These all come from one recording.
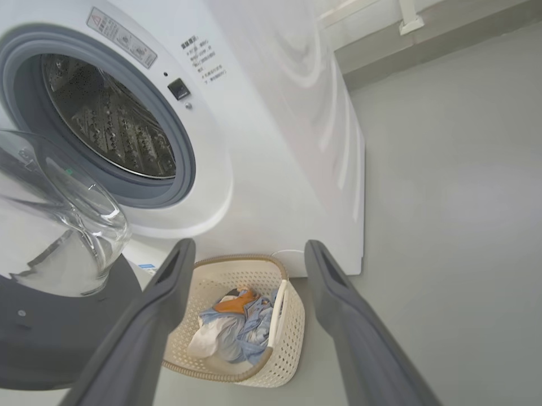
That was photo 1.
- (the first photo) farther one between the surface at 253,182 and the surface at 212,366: surface at 212,366
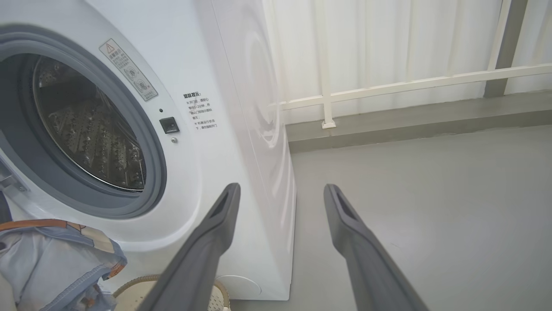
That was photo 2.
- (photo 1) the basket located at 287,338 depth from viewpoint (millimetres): 452
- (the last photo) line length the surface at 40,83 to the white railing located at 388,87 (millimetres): 1239
